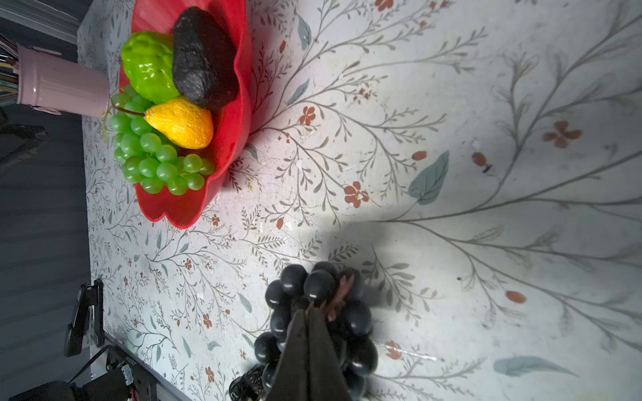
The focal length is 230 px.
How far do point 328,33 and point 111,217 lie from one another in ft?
1.81

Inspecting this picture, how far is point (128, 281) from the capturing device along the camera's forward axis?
17.06 inches

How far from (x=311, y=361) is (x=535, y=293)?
0.12 metres

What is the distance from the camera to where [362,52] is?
0.16 m

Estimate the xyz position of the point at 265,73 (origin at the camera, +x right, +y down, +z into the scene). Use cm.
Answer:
(-4.2, -11.0, 21.6)

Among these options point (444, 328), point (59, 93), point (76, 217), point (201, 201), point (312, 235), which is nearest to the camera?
point (444, 328)

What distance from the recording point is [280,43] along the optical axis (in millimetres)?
205

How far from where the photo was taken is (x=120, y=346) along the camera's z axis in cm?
47.0

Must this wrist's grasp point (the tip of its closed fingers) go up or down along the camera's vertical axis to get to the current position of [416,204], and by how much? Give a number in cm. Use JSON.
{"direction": "up", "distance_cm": 4.5}

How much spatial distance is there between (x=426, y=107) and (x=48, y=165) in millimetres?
844

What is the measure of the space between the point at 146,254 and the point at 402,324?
1.344ft

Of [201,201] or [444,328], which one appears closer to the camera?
[444,328]

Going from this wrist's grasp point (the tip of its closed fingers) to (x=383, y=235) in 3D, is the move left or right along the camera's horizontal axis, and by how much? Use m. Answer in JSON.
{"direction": "right", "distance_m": 0.053}

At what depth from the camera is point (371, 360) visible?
12.6 cm

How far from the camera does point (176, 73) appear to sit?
0.20 m

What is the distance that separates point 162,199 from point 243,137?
16.2 cm

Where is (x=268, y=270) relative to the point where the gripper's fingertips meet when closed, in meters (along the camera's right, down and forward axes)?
(-0.039, 0.019, 0.128)

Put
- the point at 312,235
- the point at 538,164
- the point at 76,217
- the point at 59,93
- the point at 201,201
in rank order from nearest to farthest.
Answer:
1. the point at 538,164
2. the point at 312,235
3. the point at 201,201
4. the point at 59,93
5. the point at 76,217

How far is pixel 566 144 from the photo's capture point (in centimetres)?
10.7

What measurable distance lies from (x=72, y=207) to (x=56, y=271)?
15.4 cm

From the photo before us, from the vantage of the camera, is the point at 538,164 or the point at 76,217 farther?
the point at 76,217

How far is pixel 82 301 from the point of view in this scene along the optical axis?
503 millimetres

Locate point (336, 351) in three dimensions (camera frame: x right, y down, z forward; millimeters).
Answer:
(15, 79, 122)

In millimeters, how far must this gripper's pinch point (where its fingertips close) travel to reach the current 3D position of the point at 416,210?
96

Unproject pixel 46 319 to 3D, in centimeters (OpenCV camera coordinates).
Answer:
(-64.4, 28.6, 55.0)

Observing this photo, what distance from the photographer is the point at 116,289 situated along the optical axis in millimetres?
474

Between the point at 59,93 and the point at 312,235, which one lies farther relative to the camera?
the point at 59,93
